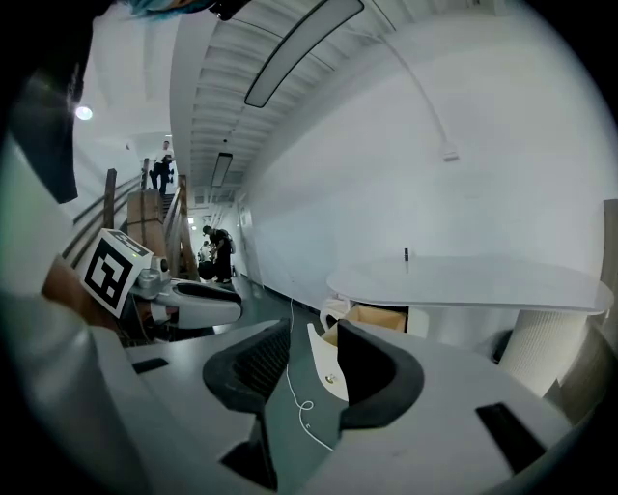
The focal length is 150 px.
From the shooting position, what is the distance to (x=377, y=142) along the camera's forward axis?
85.3cm

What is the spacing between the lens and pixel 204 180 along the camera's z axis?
110.39 inches

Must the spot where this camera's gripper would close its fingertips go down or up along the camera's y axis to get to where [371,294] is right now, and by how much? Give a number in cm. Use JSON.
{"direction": "down", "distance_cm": 10.0}

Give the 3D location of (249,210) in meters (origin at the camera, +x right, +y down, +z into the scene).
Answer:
(-1.288, -0.813, 2.893)

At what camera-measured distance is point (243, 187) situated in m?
3.050

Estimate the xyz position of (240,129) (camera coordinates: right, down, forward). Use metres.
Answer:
(-1.021, -1.753, 1.664)

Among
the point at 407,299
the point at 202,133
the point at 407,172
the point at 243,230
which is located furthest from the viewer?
the point at 243,230

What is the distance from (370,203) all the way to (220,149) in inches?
102.84

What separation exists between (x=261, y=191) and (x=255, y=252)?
1264 millimetres

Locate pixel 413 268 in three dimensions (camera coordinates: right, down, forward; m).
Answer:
(0.503, 0.095, 0.625)

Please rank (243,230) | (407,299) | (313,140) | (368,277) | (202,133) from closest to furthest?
1. (407,299)
2. (368,277)
3. (313,140)
4. (202,133)
5. (243,230)

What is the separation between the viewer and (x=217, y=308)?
5.98 inches

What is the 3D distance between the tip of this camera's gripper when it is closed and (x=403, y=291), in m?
0.458

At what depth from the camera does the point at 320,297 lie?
158.2cm

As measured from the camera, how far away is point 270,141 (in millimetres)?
1928

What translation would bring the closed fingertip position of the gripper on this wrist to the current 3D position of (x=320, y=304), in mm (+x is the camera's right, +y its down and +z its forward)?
(113, 575, 1493)

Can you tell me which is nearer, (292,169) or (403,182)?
(403,182)

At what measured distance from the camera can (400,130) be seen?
71.3 cm

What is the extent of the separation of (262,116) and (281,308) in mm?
2709

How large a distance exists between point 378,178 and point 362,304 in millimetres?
830

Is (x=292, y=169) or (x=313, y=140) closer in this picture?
(x=313, y=140)

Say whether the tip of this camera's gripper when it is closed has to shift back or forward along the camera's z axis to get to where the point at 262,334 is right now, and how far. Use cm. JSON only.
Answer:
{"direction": "back", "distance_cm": 1.9}

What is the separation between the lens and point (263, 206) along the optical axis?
236.3 centimetres

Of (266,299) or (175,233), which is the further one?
(266,299)

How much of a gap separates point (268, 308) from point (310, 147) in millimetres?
2163

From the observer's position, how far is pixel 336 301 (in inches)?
43.48

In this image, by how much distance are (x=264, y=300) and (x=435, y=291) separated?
8.006 ft
